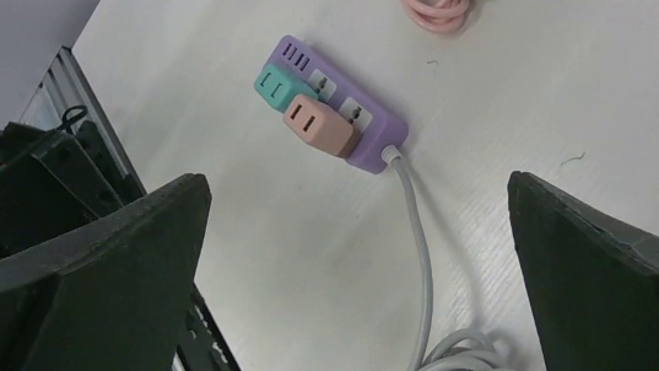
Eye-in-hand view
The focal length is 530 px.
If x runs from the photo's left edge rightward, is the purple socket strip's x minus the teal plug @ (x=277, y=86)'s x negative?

No

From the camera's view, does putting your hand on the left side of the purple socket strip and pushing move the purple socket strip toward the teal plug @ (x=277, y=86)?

No

